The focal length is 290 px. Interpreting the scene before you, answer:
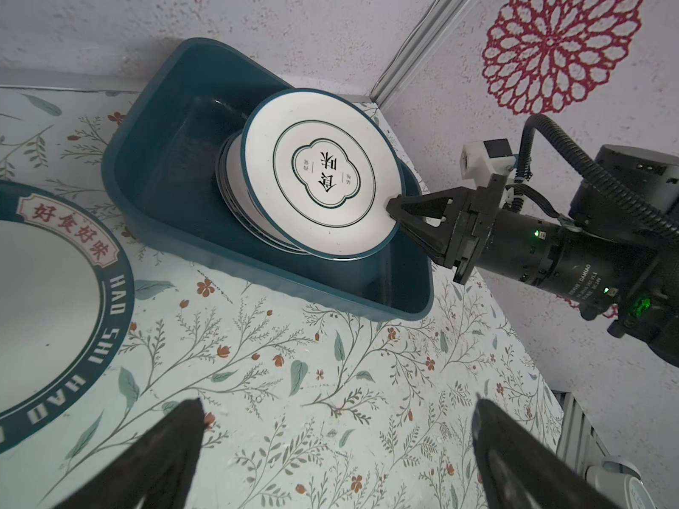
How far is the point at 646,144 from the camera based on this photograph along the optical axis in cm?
43.8

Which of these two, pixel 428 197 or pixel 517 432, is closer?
pixel 517 432

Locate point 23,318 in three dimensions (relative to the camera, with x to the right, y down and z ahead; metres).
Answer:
(-0.230, 0.044, 0.204)

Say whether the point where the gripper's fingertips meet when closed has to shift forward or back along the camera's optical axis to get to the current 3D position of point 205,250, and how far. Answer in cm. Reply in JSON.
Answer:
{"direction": "forward", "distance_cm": 12.8}

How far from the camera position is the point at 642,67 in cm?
41.9

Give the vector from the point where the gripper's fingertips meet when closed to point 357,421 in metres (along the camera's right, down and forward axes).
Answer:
(0.022, 0.122, 0.219)

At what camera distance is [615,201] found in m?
0.197

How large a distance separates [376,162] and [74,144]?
0.993ft

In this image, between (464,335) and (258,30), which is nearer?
(258,30)

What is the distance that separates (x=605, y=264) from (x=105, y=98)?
0.495 meters

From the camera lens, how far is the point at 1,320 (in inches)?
7.78

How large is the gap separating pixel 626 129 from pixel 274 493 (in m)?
0.659

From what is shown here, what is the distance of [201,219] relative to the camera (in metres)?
0.299

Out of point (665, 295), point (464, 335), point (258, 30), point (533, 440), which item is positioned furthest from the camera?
point (464, 335)

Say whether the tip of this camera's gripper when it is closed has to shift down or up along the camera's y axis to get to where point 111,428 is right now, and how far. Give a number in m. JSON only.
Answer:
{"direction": "down", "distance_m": 0.069}

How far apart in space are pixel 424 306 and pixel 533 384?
0.370 metres

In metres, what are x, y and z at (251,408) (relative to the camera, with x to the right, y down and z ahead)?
(-0.081, 0.132, 0.262)

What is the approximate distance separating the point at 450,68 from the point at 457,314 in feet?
1.525

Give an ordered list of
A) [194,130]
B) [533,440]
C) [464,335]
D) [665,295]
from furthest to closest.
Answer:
[464,335] → [194,130] → [665,295] → [533,440]

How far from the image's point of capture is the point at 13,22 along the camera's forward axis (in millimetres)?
258

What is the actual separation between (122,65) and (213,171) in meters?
0.166

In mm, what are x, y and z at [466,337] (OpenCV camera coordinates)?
(213, 130, 482)

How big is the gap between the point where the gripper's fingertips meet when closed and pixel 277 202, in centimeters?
19.8

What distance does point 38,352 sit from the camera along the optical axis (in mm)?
201

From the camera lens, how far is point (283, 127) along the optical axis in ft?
0.939

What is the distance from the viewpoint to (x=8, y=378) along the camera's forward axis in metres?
0.189
